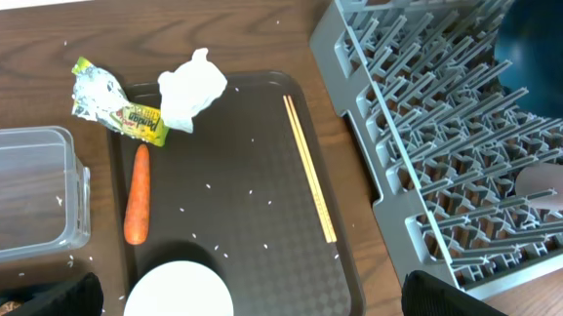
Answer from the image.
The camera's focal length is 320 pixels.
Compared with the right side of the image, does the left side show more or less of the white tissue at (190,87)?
more
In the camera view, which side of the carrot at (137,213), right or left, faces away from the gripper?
left
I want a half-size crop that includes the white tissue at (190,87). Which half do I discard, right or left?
right
